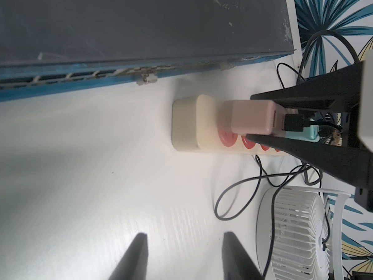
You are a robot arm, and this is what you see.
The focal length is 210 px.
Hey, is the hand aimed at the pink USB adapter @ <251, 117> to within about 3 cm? no
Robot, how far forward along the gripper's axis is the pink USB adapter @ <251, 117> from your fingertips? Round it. roughly 3 in
